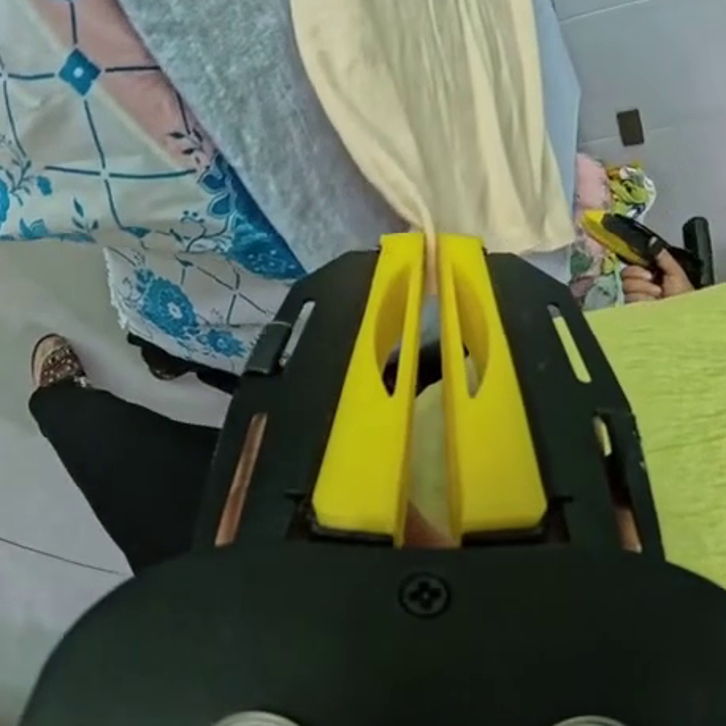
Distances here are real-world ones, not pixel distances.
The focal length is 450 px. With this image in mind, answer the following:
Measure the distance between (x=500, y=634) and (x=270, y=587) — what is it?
0.098 feet

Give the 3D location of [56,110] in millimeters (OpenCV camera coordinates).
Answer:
(-187, -131, 201)

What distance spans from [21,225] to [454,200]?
1.473 ft

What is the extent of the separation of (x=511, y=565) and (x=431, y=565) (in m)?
0.011

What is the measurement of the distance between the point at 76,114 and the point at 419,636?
0.937 ft

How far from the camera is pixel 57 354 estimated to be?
49.96 inches

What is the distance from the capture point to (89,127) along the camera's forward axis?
0.697 feet

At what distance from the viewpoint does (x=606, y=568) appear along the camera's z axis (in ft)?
0.178

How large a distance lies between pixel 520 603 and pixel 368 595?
0.020 metres

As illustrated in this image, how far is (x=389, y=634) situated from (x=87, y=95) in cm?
27.4

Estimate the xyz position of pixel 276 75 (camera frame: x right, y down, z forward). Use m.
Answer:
(-0.070, -0.205, 0.279)

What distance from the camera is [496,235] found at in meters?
0.584

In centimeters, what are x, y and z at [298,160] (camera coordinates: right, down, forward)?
(-5.0, -14.5, 30.4)

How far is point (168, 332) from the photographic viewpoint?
0.581 m

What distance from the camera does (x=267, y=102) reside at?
0.275 m

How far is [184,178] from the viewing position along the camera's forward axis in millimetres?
249

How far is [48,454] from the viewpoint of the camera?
1311 millimetres

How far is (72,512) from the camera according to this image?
137.5 centimetres
